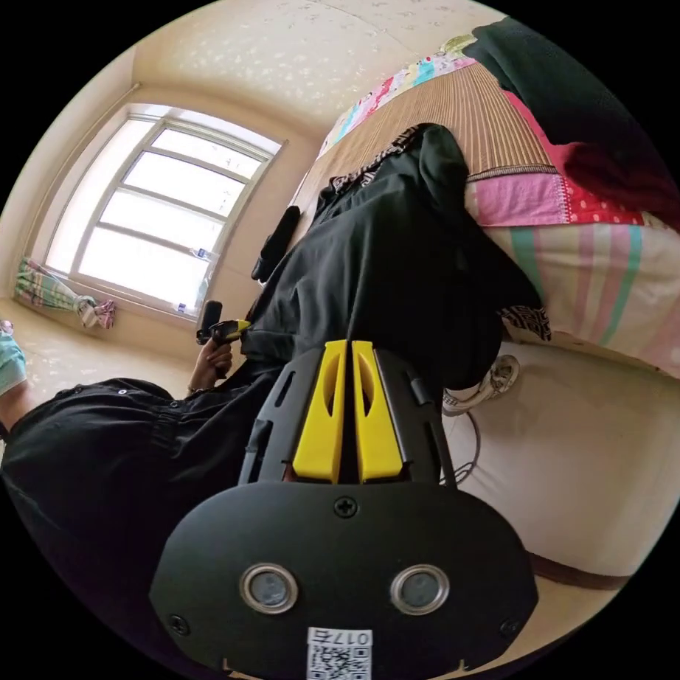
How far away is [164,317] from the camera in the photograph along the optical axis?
1350mm

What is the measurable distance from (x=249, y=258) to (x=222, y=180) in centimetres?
97.7

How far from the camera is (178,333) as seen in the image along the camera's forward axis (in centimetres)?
143.0

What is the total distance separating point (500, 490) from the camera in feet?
1.57

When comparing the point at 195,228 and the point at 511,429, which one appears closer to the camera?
the point at 511,429

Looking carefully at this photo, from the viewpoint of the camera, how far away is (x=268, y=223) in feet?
5.38

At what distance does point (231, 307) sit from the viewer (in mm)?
1656

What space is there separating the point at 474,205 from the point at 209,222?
7.064 feet

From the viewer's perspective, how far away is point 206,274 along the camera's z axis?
1.56 m

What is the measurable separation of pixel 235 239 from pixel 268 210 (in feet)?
1.31

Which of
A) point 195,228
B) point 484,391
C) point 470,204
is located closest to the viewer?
point 470,204

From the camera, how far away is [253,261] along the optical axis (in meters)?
1.66

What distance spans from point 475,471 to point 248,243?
214.9 centimetres

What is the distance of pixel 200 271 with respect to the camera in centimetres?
155.7

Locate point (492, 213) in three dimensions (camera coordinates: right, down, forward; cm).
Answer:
(19.6, -16.7, 19.4)

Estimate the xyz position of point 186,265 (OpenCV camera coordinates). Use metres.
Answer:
(-1.379, -0.680, 1.503)

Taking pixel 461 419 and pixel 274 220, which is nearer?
pixel 461 419

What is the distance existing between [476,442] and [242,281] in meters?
1.94

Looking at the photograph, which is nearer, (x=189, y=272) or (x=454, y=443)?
(x=454, y=443)

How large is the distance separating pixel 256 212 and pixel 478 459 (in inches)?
89.51

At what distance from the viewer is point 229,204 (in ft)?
5.28

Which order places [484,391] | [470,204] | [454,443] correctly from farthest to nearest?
[454,443] → [484,391] → [470,204]

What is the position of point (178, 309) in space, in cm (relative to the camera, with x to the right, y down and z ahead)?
(-139.1, -27.8, 146.1)
